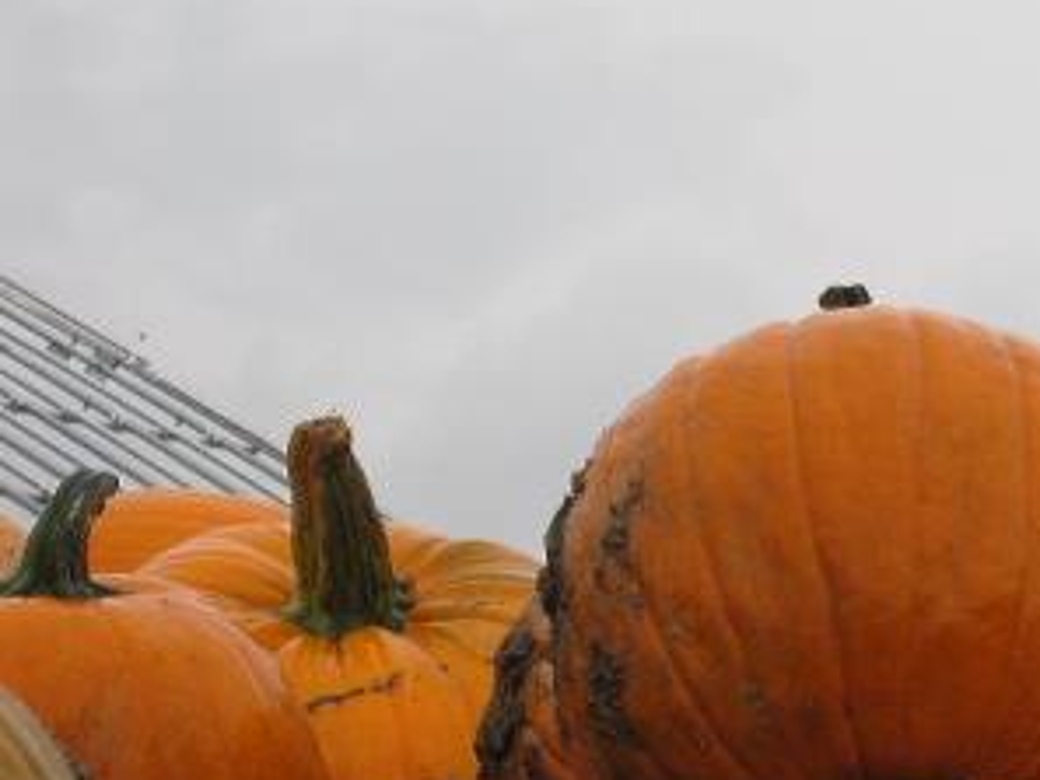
Where along the depth axis is the curled pumpkin stem at (337, 540), counting from the camera?
Options: 0.7m | 2.5m | 4.5m | 1.3m
2.5m
How much does the curled pumpkin stem at (337, 540) measure along its longest side? Round it.
0.1m
